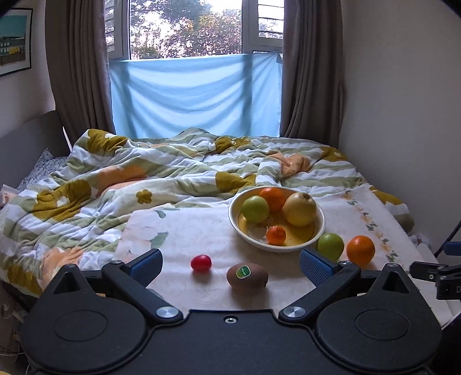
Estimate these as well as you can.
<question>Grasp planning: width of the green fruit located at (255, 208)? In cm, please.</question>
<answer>Best guess: 5.3 centimeters.</answer>
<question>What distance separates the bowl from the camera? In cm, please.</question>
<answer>The bowl sits about 45.4 centimeters away.</answer>
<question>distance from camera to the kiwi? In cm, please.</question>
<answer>Estimated at 29.5 centimeters.</answer>
